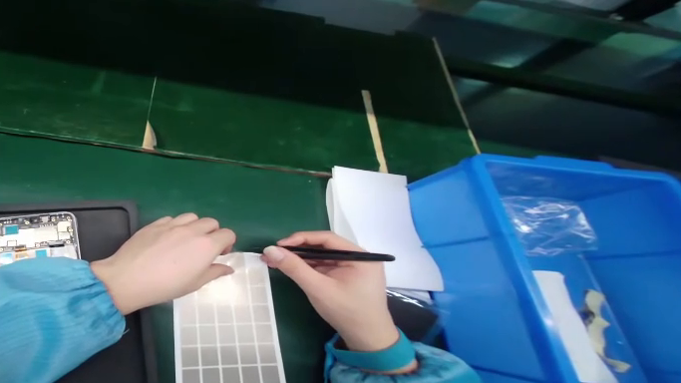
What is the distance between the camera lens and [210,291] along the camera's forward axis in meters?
0.29

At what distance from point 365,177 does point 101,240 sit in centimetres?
32.2

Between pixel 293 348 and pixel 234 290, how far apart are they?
87 mm

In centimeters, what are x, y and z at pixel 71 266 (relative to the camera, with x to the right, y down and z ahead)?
(-17.2, 7.1, 16.8)

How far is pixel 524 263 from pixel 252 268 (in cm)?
21.9

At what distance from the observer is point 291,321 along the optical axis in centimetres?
32.3

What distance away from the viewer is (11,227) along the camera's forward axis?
0.19m

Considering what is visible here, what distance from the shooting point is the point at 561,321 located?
50.3 centimetres

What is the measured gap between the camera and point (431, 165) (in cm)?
52.5

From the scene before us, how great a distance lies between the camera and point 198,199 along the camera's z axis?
33.2cm

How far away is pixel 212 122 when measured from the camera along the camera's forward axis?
37.9 centimetres

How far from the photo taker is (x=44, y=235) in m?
0.20

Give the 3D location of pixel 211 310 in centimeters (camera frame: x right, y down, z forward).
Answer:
(-10.6, 15.0, 28.4)

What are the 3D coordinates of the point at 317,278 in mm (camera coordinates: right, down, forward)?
(-16, 97, 292)

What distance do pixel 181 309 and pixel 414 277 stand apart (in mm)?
264

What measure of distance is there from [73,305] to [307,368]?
0.24 m

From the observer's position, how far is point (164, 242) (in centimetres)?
22.1

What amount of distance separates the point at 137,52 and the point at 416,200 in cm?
43.1
